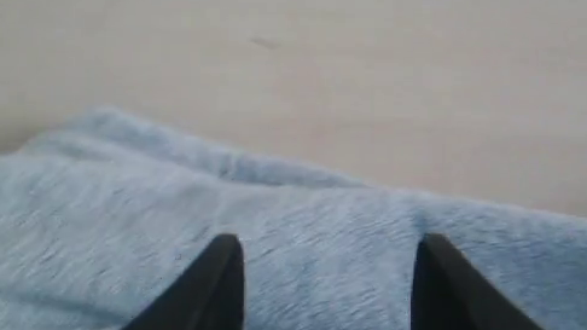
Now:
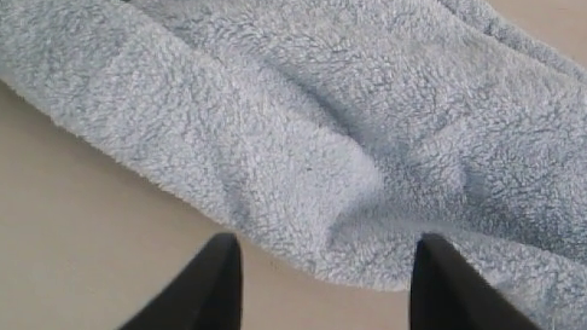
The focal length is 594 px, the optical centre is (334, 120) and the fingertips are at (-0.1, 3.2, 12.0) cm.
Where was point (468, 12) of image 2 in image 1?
[200, 157]
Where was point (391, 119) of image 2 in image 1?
[130, 297]
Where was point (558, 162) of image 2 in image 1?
[302, 271]
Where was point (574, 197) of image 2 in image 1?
[332, 296]
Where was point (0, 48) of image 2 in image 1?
out of view
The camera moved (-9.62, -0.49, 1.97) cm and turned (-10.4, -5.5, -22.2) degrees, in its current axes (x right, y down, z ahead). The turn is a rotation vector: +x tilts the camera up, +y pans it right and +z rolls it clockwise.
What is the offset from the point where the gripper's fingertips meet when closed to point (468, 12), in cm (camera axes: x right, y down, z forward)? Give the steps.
Match in image 1: (200, 157)
Lens distortion: small
Corrected for the turn = (200, 157) rotated by (10.4, 5.5, 22.2) degrees = (273, 9)
Parallax in x = 273 − 468 = -195 px
Pixels from centre = 273 − 334 = -61 px
Depth = (focal length × move right − pixels from centre × move ahead) ÷ parallax = (594 × (-9.62) − (-61) × 1.97) ÷ (-195) = (-5714.28 − (-120.17)) ÷ (-195) = -5594.11 ÷ (-195) = 28.7 cm
Right of the camera = (x − centre x) × depth ÷ focal length = (468 − 334) × 28.7 ÷ 594 = 6.5 cm
Down from the camera = (y − centre y) × depth ÷ focal length = (12 − 120) × 28.7 ÷ 594 = -5.2 cm
From the fingertips = (right, down, depth) − fingertips = (6.5, -5.2, 28.7) − (-0.1, 3.2, 12.0) = (6.6, -8.4, 16.7) cm
Between the fingers? no
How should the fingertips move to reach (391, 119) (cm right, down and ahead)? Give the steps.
Match in image 1: (130, 297)
Lens distortion: small
Corrected for the turn = (130, 297) rotated by (10.4, 5.5, 22.2) degrees = (166, 110)
Parallax in x = 166 − 391 = -225 px
Pixels from centre = 166 − 334 = -168 px
Depth = (focal length × move right − pixels from centre × move ahead) ÷ parallax = (594 × (-9.62) − (-168) × 1.97) ÷ (-225) = (-5714.28 − (-330.96)) ÷ (-225) = -5383.32 ÷ (-225) = 23.9 cm
Right of the camera = (x − centre x) × depth ÷ focal length = (391 − 334) × 23.9 ÷ 594 = 2.3 cm
Down from the camera = (y − centre y) × depth ÷ focal length = (119 − 120) × 23.9 ÷ 594 = 0.0 cm
From the fingertips = (right, down, depth) − fingertips = (2.3, 0.0, 23.9) − (-0.1, 3.2, 12.0) = (2.4, -3.2, 11.9) cm
Between the fingers? no
